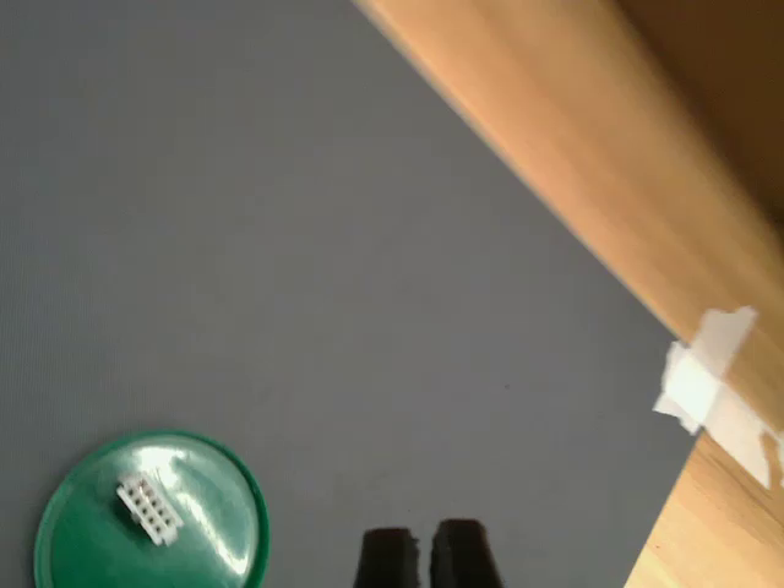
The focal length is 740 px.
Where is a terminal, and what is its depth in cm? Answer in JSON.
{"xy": [148, 510], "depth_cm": 29.5}
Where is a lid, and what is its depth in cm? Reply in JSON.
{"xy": [216, 545], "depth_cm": 30.3}
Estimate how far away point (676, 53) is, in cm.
46.3
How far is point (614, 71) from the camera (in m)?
0.45
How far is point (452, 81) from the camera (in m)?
0.40
